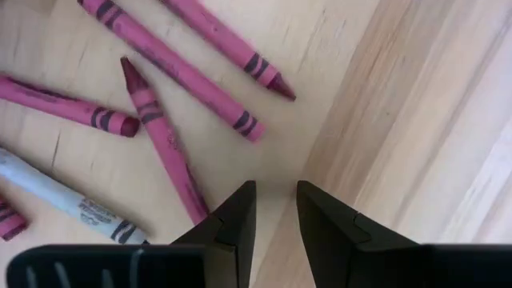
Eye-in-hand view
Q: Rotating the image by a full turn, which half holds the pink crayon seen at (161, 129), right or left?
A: left
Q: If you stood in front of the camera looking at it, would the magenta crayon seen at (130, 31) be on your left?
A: no
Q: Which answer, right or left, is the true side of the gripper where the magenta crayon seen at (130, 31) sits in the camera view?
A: left
